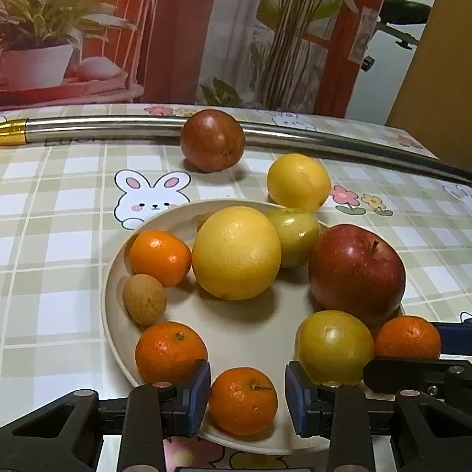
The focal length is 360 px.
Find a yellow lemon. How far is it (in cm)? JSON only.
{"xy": [299, 182], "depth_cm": 29.7}
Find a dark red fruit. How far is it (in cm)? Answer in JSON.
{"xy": [213, 139], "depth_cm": 31.4}
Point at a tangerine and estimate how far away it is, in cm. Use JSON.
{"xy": [243, 400], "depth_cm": 14.7}
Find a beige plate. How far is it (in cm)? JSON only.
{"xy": [247, 325], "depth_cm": 22.3}
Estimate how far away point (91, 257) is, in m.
0.240
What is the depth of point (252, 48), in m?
0.616
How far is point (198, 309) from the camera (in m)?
0.223
